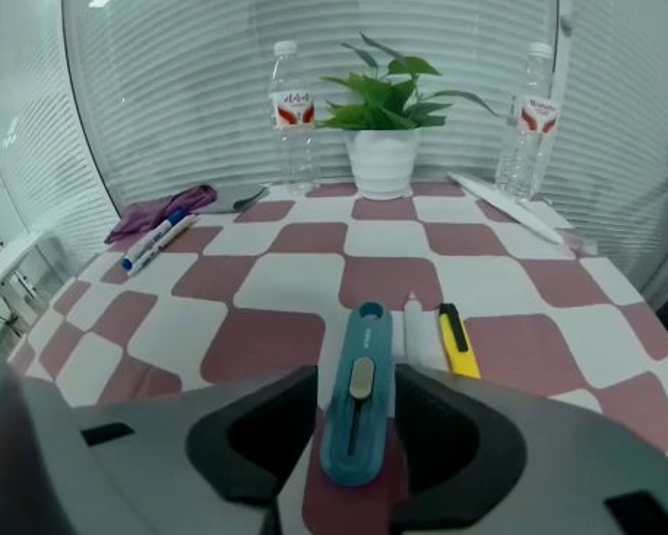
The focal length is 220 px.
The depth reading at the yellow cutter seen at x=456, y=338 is 12.1 cm.
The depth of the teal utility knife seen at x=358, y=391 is 10.5 cm.
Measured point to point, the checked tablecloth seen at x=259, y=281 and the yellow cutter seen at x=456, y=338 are 17.0 cm apart.
